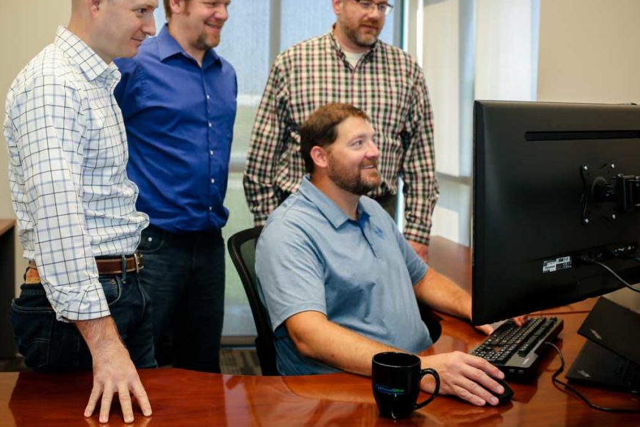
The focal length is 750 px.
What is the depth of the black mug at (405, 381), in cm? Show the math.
Edge pixels: (371, 385), (439, 385)
True size: about 11.7 cm
Size in pixels = 439 - 371 = 68 px
Depth = focal length * true size / size in pixels = 750 * 11.7 / 68 = 129.0 cm
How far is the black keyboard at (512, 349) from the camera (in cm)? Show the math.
Edge pixels: (556, 316), (507, 380)
True size: about 17.7 cm
Size in pixels = sqrt((556 - 507)^2 + (380 - 316)^2) = 81 px
Depth = focal length * true size / size in pixels = 750 * 17.7 / 81 = 163.9 cm
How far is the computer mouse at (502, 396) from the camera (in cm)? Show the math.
Edge pixels: (491, 376), (506, 404)
True size: about 5.8 cm
Size in pixels = sqrt((506 - 491)^2 + (404 - 376)^2) = 32 px
Depth = focal length * true size / size in pixels = 750 * 5.8 / 32 = 135.9 cm
